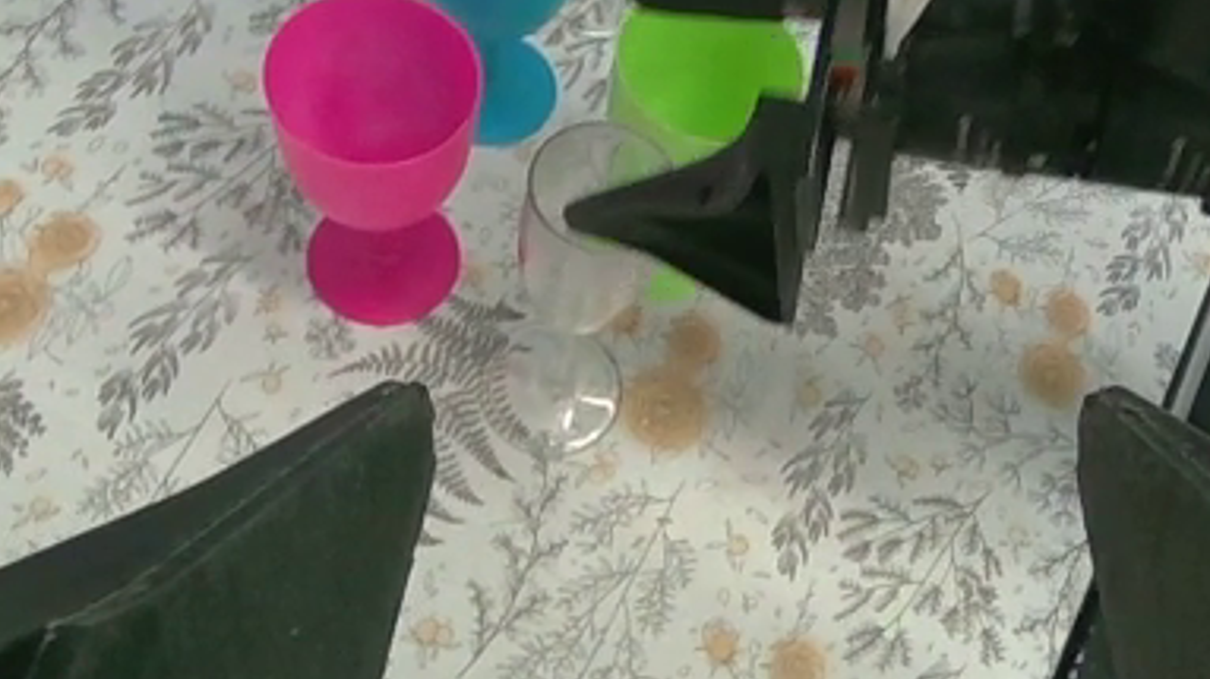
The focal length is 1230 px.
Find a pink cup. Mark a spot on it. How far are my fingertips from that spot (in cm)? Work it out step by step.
Where the fingertips would meet: at (748, 406), depth: about 14.9 cm
Pink cup: at (374, 80), depth: about 53.9 cm
Forward = object depth - fingertip depth = 53.9 - 14.9 = 39.0 cm
Right of the fingertips: about -17.4 cm
Down from the fingertips: about -9.4 cm
Total distance = sqrt(forward^2 + right^2 + down^2) = sqrt(39.0^2 + (-17.4)^2 + (-9.4)^2) = 43.7 cm
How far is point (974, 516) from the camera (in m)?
0.642
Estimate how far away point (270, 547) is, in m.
0.103
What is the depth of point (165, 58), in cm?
64.7
